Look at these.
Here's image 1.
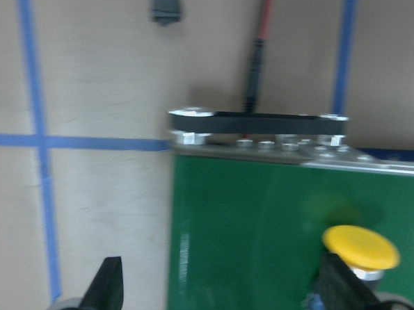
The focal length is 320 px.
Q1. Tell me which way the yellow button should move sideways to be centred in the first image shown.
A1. left

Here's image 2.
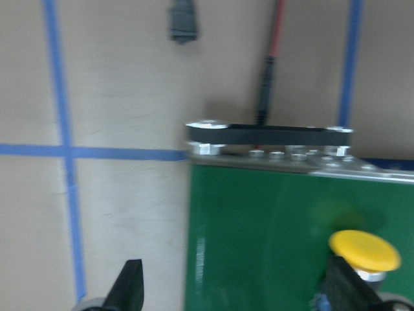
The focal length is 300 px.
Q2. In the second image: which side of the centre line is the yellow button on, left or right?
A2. right

